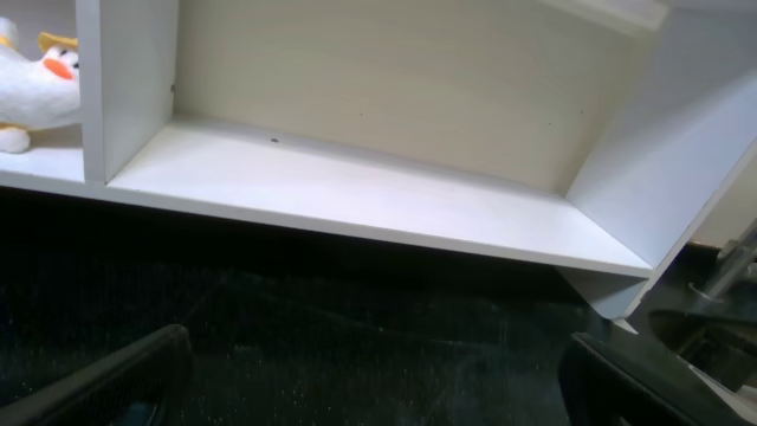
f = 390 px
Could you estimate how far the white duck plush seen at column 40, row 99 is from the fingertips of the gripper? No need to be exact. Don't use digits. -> Thirty-one centimetres
